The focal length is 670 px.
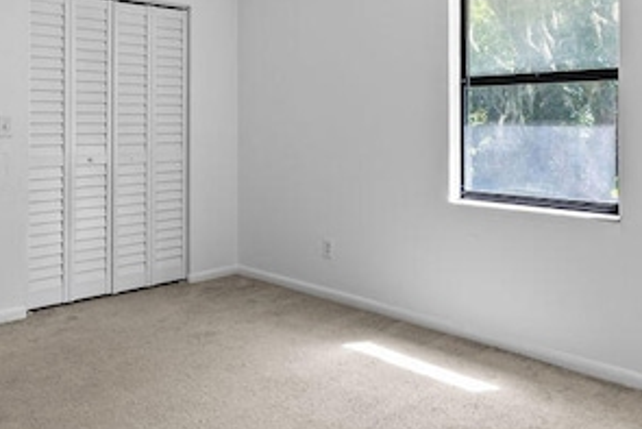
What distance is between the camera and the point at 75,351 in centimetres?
343

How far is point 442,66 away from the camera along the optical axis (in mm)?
3717

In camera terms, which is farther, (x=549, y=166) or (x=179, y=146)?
(x=179, y=146)

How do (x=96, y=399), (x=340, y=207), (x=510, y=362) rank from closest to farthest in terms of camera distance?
1. (x=96, y=399)
2. (x=510, y=362)
3. (x=340, y=207)

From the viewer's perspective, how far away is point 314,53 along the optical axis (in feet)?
14.4

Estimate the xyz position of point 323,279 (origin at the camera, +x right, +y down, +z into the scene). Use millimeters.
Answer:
(1, 418, 4540)

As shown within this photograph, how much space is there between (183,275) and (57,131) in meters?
1.42

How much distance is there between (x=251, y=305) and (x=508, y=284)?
1.61 m

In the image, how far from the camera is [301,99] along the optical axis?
4.52m

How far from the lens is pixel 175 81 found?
4664 mm

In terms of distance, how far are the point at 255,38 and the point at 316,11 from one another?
661mm

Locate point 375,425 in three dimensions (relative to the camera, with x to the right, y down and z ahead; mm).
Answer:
(198, 796, 2705)

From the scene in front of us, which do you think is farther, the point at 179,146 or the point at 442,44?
the point at 179,146

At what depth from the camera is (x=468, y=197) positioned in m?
3.81

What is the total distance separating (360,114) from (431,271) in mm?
1049

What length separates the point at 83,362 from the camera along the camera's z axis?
129 inches

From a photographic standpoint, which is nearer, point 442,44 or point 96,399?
point 96,399

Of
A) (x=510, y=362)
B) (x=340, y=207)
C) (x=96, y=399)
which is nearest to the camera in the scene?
(x=96, y=399)

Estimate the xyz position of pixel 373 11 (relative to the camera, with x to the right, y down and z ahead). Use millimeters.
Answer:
(315, -1248, 4014)

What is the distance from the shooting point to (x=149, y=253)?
15.3ft

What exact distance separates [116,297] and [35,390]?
1528 millimetres

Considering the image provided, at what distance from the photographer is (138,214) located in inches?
180

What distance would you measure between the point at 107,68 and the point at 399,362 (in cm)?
260
